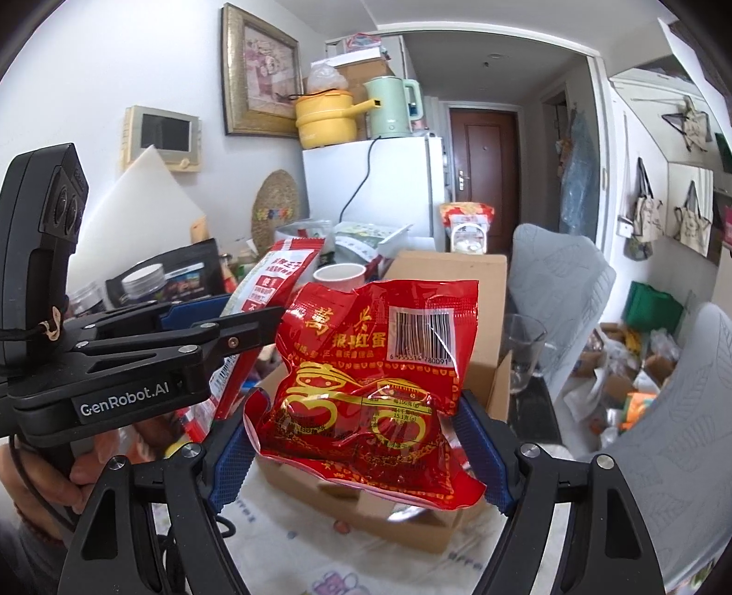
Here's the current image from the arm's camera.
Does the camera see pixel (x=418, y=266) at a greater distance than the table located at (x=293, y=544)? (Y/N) Y.
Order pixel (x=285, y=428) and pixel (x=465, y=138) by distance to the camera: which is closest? Pixel (x=285, y=428).
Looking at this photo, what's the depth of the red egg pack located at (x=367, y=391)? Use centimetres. 9.6 cm.
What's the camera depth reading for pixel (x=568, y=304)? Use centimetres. 48.5 cm.
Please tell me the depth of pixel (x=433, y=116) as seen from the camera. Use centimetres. 300.2 cm.
